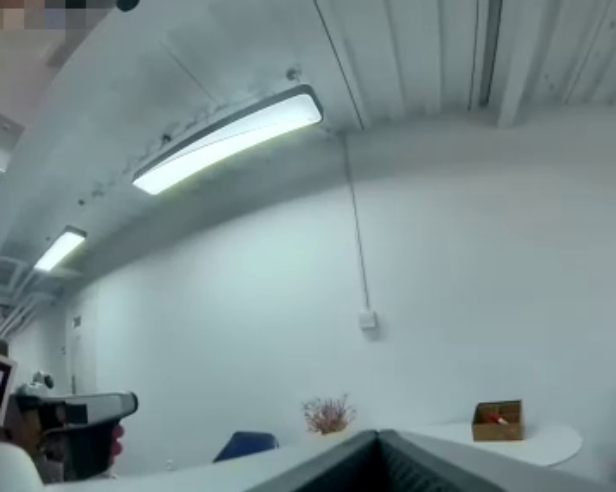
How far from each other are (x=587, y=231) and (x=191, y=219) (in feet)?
8.901

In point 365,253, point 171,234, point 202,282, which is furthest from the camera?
point 171,234

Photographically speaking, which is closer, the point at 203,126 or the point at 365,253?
the point at 365,253

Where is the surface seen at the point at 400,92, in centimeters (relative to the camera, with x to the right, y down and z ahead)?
(49.8, -95.0, 143.9)

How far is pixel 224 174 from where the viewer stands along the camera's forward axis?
2150 millimetres

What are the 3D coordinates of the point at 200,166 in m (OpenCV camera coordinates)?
(-0.602, -0.449, 1.477)

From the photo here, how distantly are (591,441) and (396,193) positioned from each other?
172.6 centimetres

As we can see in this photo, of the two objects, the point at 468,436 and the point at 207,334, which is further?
the point at 207,334

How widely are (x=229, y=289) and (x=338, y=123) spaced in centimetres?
130.1

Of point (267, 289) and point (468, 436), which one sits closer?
point (468, 436)

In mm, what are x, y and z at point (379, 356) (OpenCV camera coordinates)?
(344, 554, 1182)

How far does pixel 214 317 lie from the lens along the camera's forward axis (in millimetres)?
1746

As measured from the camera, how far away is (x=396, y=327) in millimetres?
1194

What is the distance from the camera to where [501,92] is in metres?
1.208

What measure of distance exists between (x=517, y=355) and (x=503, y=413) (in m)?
0.327

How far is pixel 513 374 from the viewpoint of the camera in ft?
2.802

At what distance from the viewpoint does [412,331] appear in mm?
1153

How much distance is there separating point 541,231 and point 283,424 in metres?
1.792

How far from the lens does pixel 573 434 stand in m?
0.422

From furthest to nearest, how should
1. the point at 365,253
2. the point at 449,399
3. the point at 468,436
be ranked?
the point at 365,253
the point at 449,399
the point at 468,436

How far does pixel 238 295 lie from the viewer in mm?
1706

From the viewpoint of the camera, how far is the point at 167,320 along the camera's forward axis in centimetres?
196.6

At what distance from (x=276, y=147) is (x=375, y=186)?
2.669ft
